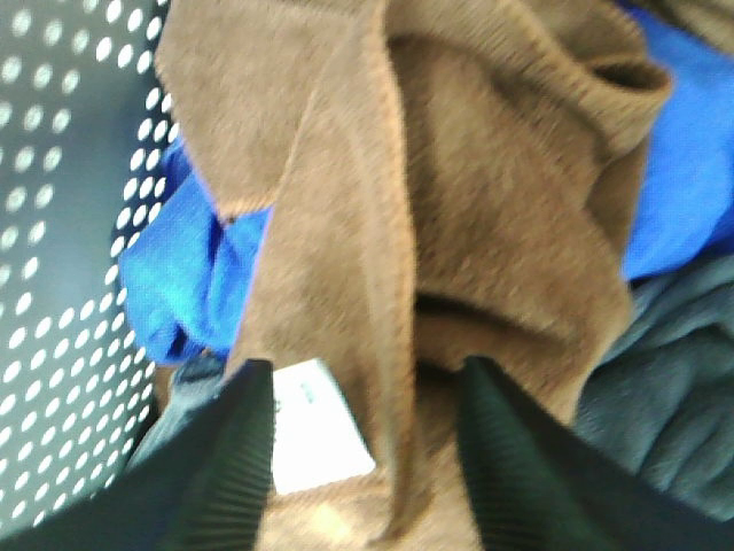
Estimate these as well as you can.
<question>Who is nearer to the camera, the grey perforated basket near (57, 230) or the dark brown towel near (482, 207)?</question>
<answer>The dark brown towel sits closer.</answer>
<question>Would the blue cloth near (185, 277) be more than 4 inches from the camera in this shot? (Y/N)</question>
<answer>Y</answer>
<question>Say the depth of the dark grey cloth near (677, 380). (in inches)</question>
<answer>Estimated at 7.0 inches.</answer>
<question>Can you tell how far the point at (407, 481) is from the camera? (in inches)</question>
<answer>I'd estimate 4.4 inches.</answer>
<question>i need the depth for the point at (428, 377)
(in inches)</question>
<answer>It's roughly 5.6 inches from the lens.</answer>
